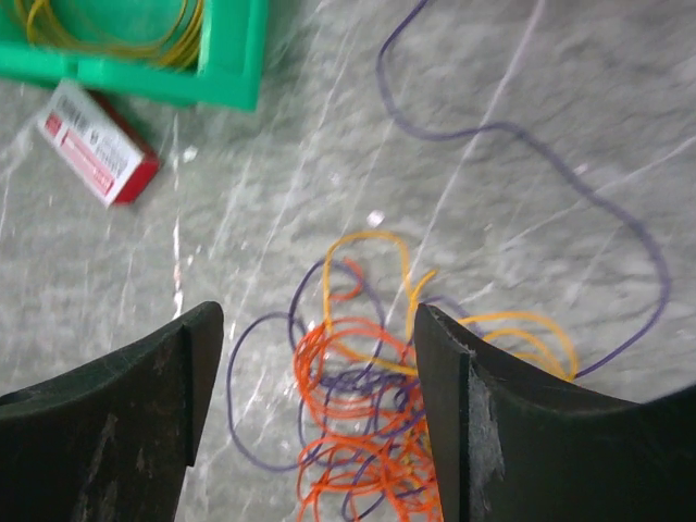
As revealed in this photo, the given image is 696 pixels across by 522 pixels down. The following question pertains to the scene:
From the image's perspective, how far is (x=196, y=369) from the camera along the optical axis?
0.121 meters

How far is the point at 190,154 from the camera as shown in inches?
10.39

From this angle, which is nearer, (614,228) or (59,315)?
(614,228)

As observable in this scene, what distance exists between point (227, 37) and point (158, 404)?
171 millimetres

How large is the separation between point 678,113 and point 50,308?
0.365m

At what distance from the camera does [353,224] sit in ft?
0.807

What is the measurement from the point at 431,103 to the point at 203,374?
16.7cm

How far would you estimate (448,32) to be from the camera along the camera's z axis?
22.3 cm

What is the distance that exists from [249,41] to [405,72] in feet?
0.247

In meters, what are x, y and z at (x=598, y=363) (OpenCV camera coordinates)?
(0.119, 0.049, 0.226)

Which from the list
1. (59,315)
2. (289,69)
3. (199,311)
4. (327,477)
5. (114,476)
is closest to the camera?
(114,476)

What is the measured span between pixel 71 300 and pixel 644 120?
33.4 centimetres

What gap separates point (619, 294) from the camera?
22.0 centimetres

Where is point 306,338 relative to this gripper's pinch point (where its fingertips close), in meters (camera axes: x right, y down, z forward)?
(-0.013, 0.025, 0.109)

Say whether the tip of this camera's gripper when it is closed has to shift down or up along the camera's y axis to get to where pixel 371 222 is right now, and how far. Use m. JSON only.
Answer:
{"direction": "up", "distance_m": 0.038}

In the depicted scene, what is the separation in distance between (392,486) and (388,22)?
0.792ft

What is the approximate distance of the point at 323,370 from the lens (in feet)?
0.855

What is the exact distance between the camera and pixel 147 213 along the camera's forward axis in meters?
0.276

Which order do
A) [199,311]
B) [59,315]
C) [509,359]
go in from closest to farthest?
[509,359], [199,311], [59,315]

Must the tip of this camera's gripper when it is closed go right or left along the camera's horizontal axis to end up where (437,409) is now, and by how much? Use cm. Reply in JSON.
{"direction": "right", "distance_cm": 3.2}

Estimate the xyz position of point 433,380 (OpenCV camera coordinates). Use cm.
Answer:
(2.2, 3.1, 12.2)

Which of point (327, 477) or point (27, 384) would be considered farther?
point (27, 384)

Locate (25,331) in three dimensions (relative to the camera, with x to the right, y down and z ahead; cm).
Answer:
(-21.9, 4.8, 31.2)

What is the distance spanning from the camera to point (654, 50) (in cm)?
20.4

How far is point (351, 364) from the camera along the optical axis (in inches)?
10.08

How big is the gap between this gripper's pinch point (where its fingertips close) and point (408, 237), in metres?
0.104

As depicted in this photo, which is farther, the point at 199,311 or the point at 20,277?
the point at 20,277
